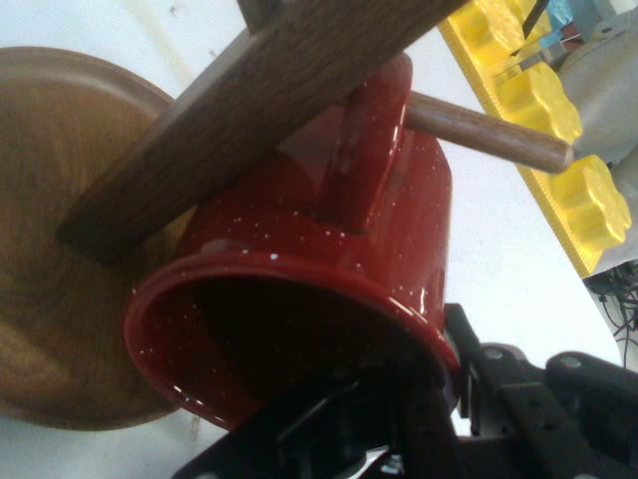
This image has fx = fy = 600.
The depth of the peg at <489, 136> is 16 cm.
